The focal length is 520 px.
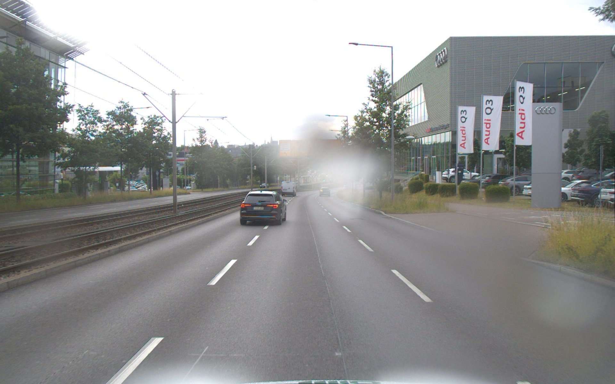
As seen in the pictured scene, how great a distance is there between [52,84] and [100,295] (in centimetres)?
4066

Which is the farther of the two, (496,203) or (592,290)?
(496,203)

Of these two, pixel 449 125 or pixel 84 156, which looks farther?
pixel 449 125

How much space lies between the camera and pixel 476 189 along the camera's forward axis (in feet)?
140

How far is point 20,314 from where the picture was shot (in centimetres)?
626

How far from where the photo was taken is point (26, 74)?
128 feet

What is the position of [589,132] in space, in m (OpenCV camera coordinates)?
(18.62, -3.59, 34.82)

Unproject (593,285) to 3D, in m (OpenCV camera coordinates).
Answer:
(4.59, 1.51, 8.46)

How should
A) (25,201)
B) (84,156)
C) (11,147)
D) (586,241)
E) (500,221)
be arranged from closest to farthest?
(586,241) < (500,221) < (11,147) < (25,201) < (84,156)

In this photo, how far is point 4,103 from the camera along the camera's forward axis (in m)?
38.8

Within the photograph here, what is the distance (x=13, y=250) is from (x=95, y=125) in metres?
42.8

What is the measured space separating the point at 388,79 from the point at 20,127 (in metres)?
28.9

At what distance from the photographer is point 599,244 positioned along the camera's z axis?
9785 millimetres

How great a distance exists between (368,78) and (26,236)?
103 feet

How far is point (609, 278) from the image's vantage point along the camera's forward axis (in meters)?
8.65

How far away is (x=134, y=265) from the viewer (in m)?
10.2

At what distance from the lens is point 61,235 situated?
17.6m

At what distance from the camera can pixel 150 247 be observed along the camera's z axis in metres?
13.6

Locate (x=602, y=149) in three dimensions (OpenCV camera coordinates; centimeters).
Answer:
(1862, -240, 3323)

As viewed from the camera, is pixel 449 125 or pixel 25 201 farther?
pixel 449 125

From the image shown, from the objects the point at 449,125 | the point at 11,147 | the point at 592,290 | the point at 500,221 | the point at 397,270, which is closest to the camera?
the point at 592,290

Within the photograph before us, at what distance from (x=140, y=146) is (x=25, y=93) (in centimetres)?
2506

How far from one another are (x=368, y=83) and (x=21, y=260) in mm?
34433
